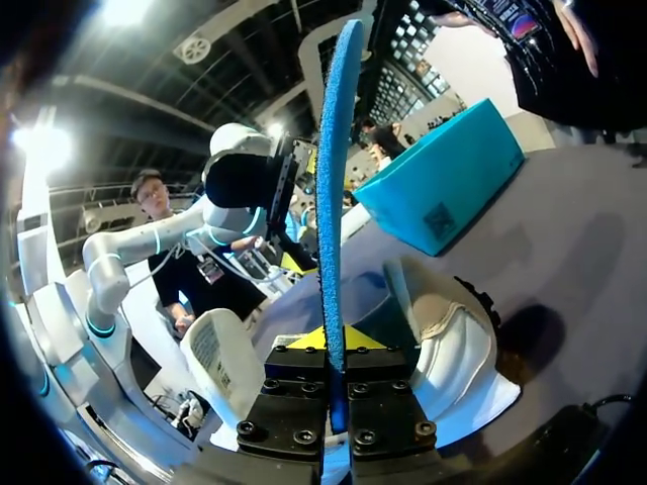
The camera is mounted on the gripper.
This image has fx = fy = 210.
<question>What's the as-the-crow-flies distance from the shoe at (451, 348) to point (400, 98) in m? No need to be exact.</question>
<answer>I get 8.2 meters.</answer>
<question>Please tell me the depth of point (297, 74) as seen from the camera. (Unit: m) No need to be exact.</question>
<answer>It's about 4.5 meters away.</answer>
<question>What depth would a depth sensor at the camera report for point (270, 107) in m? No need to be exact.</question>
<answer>Point (270, 107) sits about 5.2 meters away.</answer>
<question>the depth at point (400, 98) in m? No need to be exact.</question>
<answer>About 5.9 meters.</answer>
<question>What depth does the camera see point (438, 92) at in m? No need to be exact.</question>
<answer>The camera is 4.9 meters from point (438, 92).</answer>
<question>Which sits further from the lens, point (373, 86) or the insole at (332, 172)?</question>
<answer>Point (373, 86).</answer>
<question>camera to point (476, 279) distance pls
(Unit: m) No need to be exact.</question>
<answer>Looks like 0.2 meters.</answer>
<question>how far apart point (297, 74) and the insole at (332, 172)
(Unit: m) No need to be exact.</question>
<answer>6.8 meters or so.</answer>
